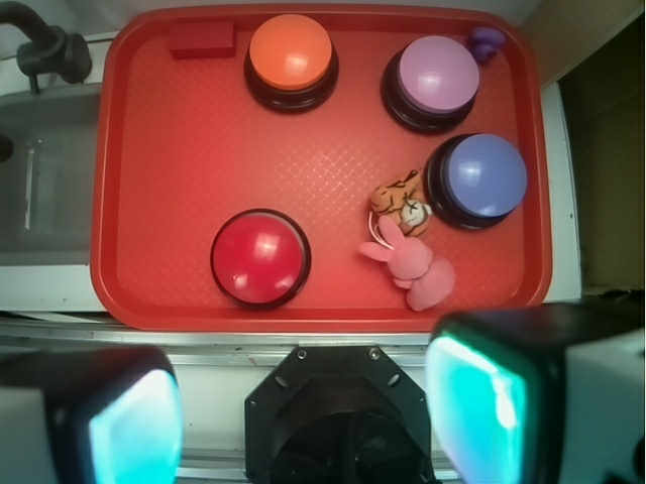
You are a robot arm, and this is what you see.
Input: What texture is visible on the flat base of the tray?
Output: The base of the tray has a fine crosshatched, diamond-like texture.
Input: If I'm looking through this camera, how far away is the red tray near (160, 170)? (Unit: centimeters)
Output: Approximately 30 cm
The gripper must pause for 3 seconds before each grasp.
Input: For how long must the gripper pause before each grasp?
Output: 3 seconds.
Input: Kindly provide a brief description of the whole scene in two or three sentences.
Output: A red tray holds several round domed buttons with black bases, a red rectangular block, a pink rabbit figure, a small orange animal figure and a small purple object. Part of a grey sink with a dark tap is visible to the left, and a brown box-like surface lies to the right. Dark gripper parts with glowing blue-green surfaces appear along the bottom edge.
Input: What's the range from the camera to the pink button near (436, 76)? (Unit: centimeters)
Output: Approximately 27 cm
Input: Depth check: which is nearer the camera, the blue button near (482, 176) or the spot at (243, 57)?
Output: The blue button near (482, 176)
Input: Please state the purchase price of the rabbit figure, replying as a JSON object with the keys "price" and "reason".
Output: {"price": null, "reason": "The price cannot be determined from the photo."}
